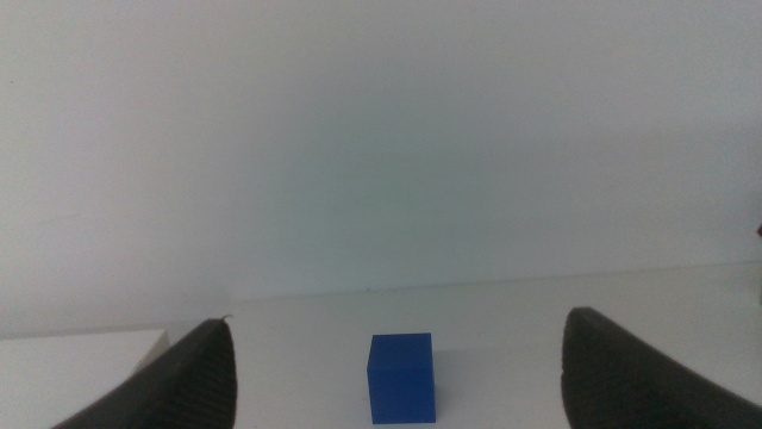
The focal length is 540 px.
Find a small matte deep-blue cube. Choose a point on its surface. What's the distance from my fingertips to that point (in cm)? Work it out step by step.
Where the fingertips would meet: at (398, 355), depth ≈ 11.9 cm
Small matte deep-blue cube: at (400, 359), depth ≈ 42.1 cm
Forward = object depth - fingertip depth = 42.1 - 11.9 = 30.2 cm
Right of the fingertips ≈ 1.2 cm
Down from the fingertips ≈ 8.1 cm
Straight-line distance = √(forward² + right² + down²) = √(30.2² + 1.2² + 8.1²) = 31.3 cm
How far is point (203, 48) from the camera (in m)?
0.57
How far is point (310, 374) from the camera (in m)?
0.51
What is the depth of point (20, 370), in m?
0.55
